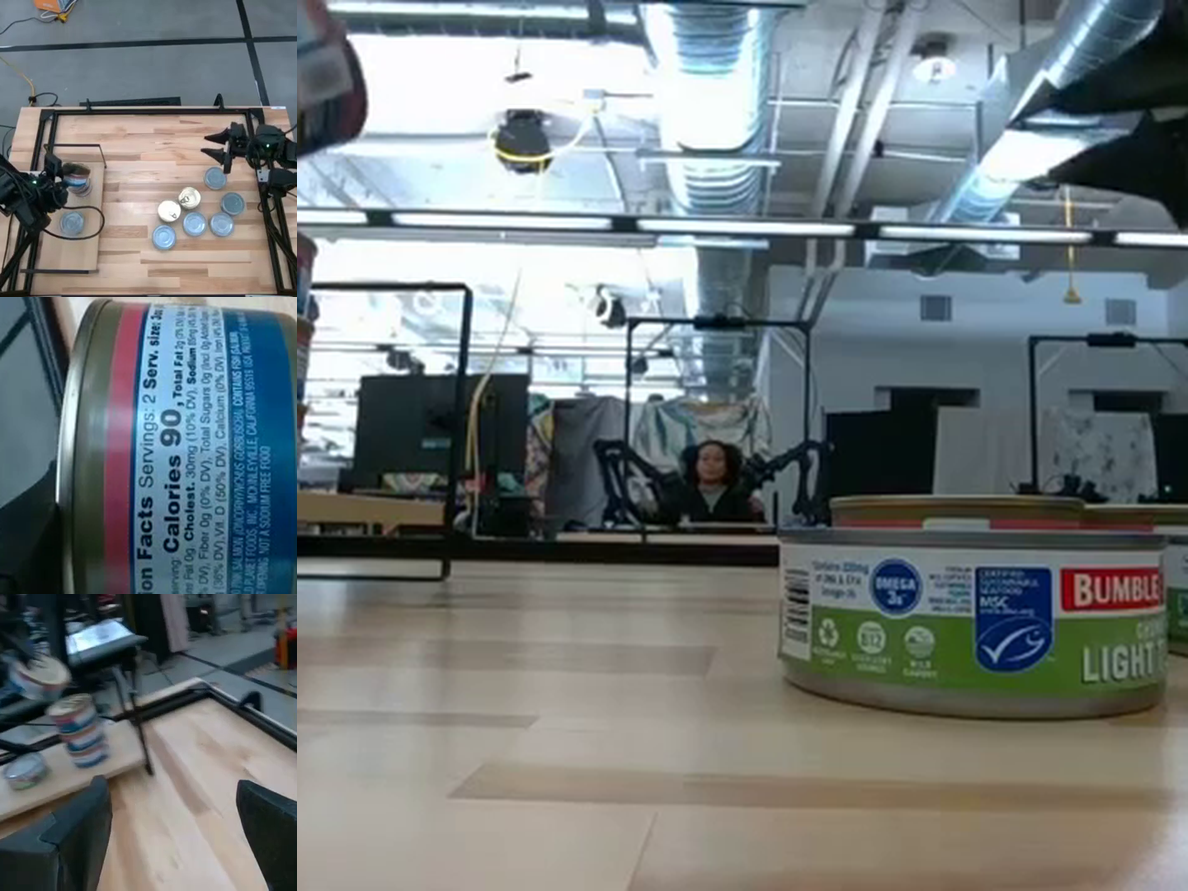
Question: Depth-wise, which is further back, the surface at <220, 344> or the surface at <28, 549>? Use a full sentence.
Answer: Of the surface at <220, 344> and the surface at <28, 549>, the one sitting further away is the surface at <220, 344>.

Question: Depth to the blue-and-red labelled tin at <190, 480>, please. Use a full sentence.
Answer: Looking through the camera, the blue-and-red labelled tin at <190, 480> is about 3.2 inches away.

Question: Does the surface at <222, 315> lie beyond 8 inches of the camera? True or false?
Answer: False

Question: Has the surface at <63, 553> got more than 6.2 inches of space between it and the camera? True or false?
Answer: False

